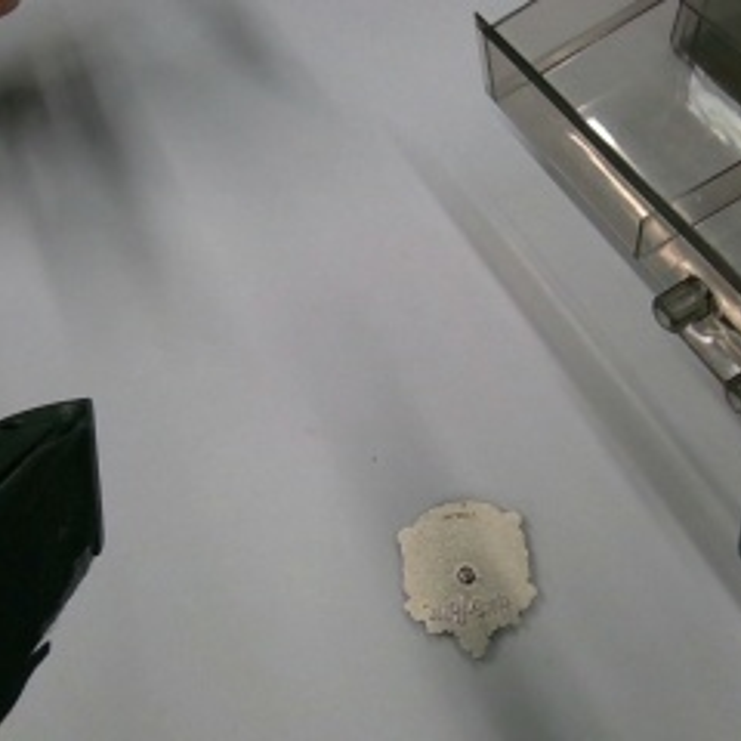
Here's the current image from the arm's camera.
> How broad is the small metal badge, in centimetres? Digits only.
3.4
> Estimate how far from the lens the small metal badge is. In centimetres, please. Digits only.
17.8
